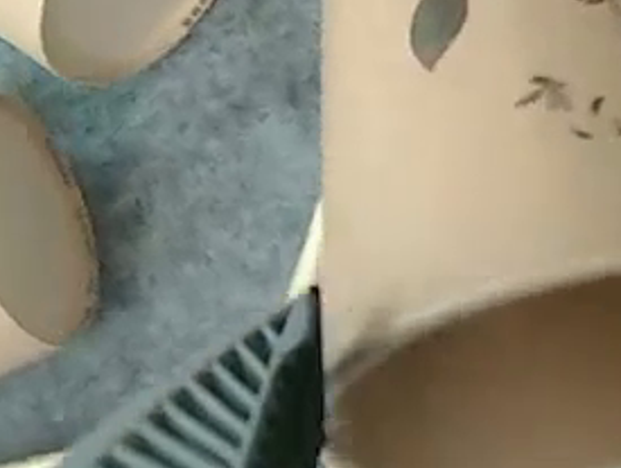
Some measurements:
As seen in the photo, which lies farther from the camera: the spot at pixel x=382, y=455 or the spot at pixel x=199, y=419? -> The spot at pixel x=382, y=455
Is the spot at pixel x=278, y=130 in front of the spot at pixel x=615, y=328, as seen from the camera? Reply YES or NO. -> NO
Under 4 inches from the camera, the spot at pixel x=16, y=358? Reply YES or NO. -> NO
